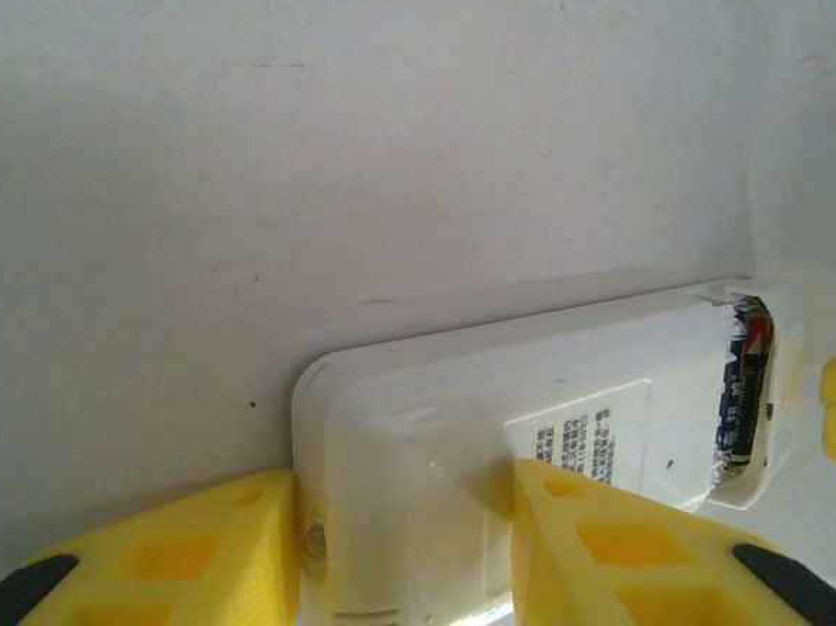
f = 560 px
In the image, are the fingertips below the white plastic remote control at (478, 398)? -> yes
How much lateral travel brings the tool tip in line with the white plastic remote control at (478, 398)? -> right by 0.5 inches
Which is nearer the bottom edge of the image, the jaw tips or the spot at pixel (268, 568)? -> the spot at pixel (268, 568)
